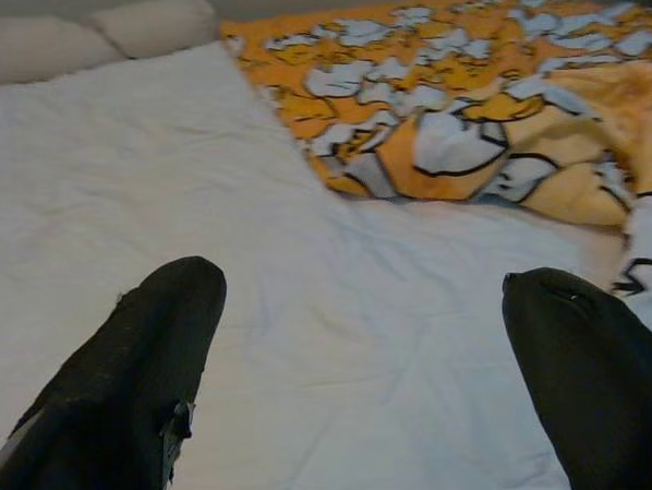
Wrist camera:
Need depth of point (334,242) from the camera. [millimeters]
Point (334,242) sits about 476mm away.
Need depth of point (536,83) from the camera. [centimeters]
Estimated at 50.4cm.
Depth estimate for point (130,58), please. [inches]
About 42.8in.
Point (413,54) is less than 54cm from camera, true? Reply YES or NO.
NO.
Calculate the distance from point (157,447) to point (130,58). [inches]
About 47.7in, straight-line.
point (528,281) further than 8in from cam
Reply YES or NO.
NO.
